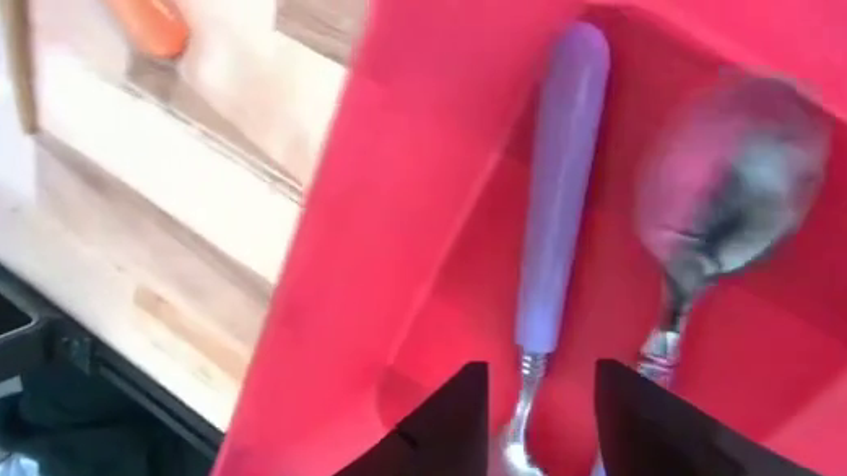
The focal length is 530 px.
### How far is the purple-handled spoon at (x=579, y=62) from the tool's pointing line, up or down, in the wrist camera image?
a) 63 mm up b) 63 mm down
a)

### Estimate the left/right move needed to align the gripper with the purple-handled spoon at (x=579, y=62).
10 mm right.

